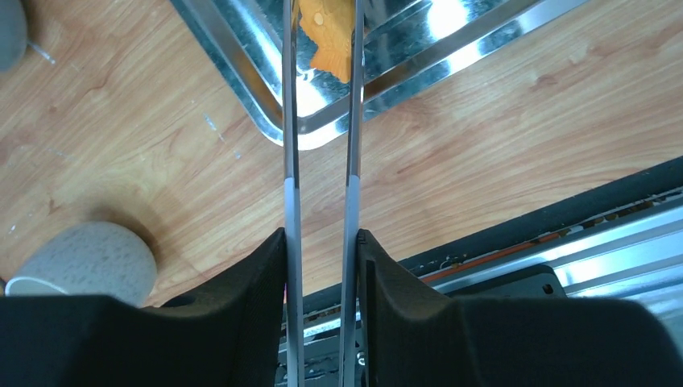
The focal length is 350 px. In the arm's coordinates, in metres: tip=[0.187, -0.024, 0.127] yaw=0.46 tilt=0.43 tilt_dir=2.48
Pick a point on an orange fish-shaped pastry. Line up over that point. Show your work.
Orange fish-shaped pastry: at (325, 23)
Going straight down, the gripper lands at: (362, 146)
Offset right in the image ≈ -0.007 m
Offset up in the image ≈ 0.082 m
Image right, in the arm's axes = (cos(yaw), sin(yaw)) = (cos(0.46), sin(0.46)) = (0.896, 0.444)
Image up, in the arm's axes = (-sin(yaw), cos(yaw)) = (-0.444, 0.896)
Move = offset right * image right + offset up * image up = -0.007 * (0.896, 0.444) + 0.082 * (-0.444, 0.896) = (-0.043, 0.070) m
New position = tip + move = (0.187, -0.024) + (-0.043, 0.070) = (0.144, 0.046) m
Distance to move = sqrt((-0.043)^2 + 0.070^2) = 0.082 m
Lined up already (within 0.02 m)? 0.082 >= 0.02, so no
